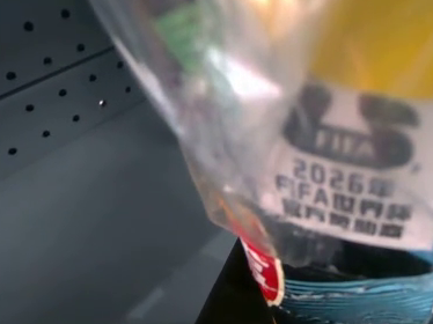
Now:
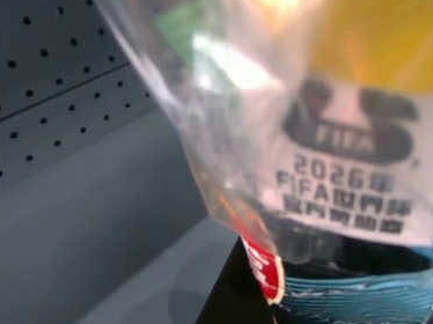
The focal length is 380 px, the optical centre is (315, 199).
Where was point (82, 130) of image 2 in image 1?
[75, 118]
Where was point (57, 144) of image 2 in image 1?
[45, 134]
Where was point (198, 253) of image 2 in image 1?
[213, 276]
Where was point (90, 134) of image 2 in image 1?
[84, 123]
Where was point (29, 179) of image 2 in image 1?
[13, 177]
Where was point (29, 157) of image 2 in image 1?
[12, 151]
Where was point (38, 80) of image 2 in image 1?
[22, 59]
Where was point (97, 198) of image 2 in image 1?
[94, 203]
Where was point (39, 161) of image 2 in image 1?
[25, 155]
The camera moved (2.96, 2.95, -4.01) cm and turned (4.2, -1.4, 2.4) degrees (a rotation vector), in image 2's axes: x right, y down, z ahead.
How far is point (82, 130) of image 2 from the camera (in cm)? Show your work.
Match in image 1: (75, 118)
Lens distortion: small
Corrected for the turn = (75, 118) rotated by (-4.2, 1.4, -2.4) degrees = (88, 157)
Parallax in y = 157 - 130 = 27 px
Pixels from centre = 157 - 199 = -42 px
Depth = (focal length * move down - pixels from centre * move ahead) / parallax = (380 * 2.95 - (-42) * (-4.01)) / 27 = (1121 - 168.42) / 27 = 952.58 / 27 = 35.3 cm
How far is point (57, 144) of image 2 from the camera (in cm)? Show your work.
Match in image 1: (45, 134)
Lens distortion: small
Corrected for the turn = (45, 134) rotated by (-4.2, 1.4, -2.4) degrees = (59, 174)
Parallax in y = 174 - 144 = 30 px
Pixels from centre = 174 - 199 = -25 px
Depth = (focal length * move down - pixels from centre * move ahead) / parallax = (380 * 2.95 - (-25) * (-4.01)) / 30 = (1121 - 100.25) / 30 = 1020.75 / 30 = 34.0 cm
